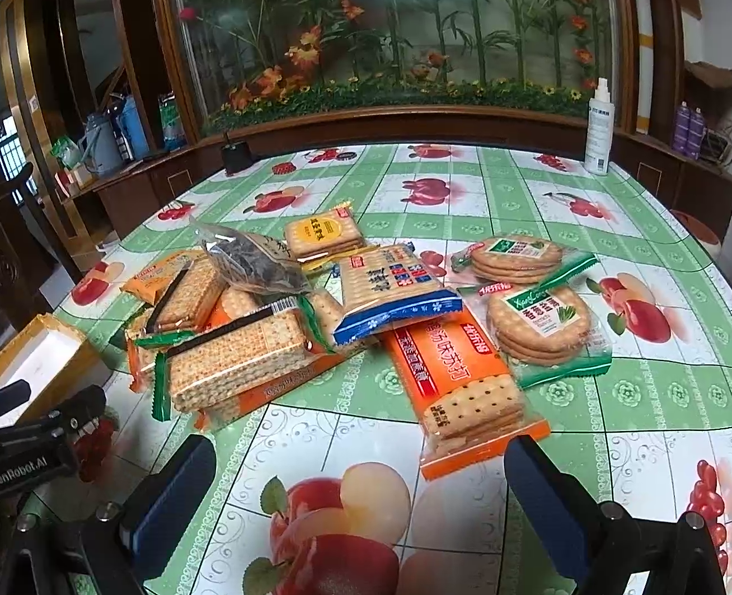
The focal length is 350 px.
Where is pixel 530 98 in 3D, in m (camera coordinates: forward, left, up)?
(1.009, -0.595, 0.745)

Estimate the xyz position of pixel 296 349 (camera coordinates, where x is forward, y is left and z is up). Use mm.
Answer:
(176, 36, -27)

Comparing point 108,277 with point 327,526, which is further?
point 108,277

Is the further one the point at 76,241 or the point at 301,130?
the point at 76,241

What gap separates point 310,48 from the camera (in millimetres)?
1012

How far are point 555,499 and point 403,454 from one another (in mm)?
101

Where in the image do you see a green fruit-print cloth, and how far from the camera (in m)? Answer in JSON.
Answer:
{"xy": [643, 406], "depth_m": 0.153}

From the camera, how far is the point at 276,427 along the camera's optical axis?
0.179m

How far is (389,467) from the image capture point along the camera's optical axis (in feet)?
0.509

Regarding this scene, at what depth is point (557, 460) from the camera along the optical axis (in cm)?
14.2

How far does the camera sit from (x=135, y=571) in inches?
1.72

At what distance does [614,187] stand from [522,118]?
2.538 ft

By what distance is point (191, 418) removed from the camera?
0.189m

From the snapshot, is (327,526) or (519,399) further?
(519,399)

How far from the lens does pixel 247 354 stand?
174 millimetres

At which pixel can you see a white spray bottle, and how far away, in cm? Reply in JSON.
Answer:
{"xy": [598, 132], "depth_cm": 41.6}

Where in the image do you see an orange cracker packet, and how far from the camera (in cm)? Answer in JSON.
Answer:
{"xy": [461, 384], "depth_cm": 16.6}

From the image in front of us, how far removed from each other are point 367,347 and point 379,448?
71 millimetres

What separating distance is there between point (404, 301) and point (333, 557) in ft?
0.434

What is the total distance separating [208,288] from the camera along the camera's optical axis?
237mm
